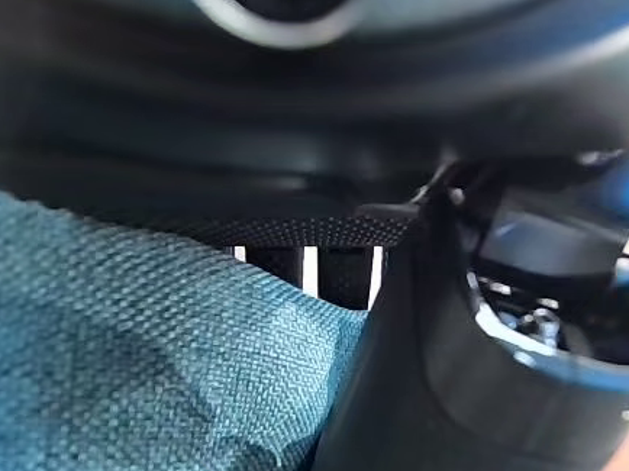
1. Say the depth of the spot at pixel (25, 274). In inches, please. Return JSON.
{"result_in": 2.8}
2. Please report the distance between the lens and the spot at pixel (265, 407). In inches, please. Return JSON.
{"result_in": 2.9}
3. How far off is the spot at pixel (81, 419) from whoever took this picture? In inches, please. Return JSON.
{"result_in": 2.5}
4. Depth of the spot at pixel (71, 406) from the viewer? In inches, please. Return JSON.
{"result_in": 2.5}
